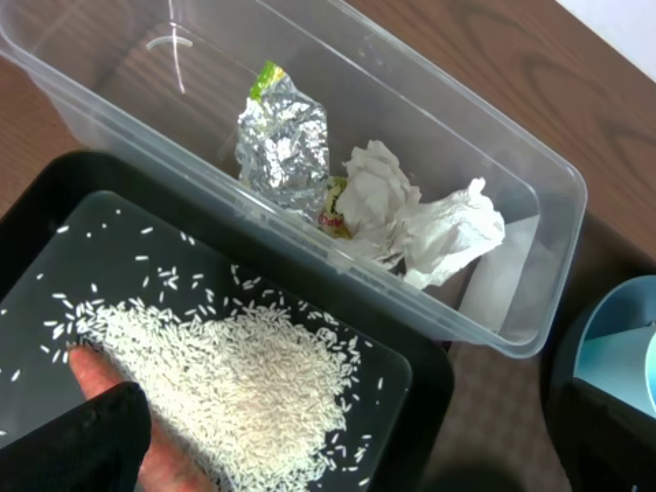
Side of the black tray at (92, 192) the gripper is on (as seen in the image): right
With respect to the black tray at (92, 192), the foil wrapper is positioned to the right in the frame.
